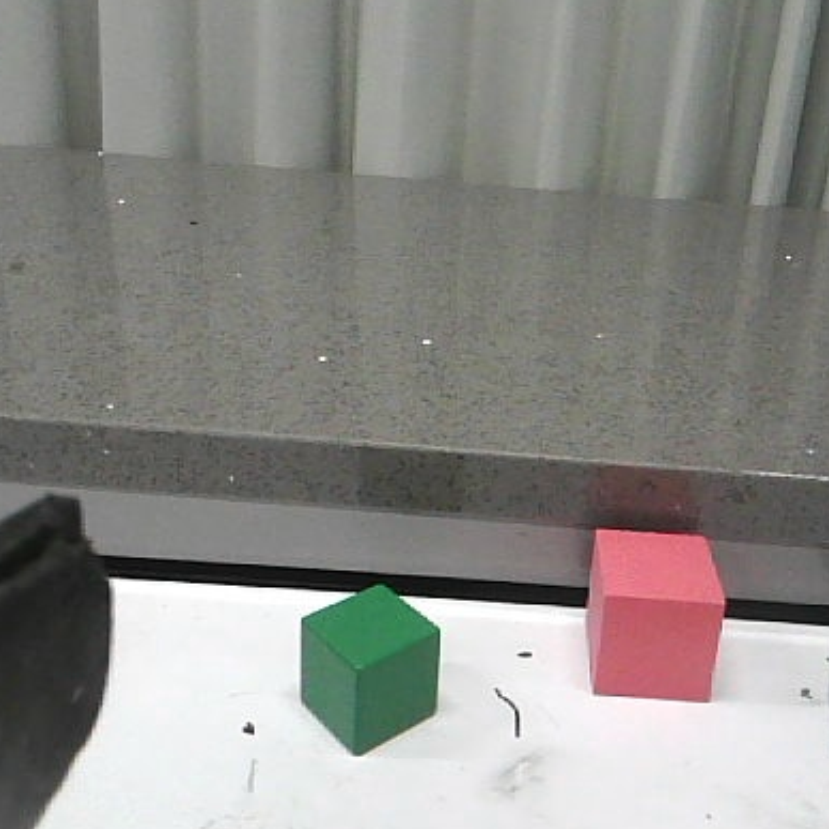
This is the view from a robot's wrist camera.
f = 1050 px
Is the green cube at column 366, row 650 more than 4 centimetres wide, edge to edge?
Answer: yes
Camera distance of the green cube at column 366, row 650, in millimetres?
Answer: 473 millimetres
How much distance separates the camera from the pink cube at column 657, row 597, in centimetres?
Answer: 50.7 centimetres
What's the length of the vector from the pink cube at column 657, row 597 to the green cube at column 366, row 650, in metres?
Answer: 0.141 metres
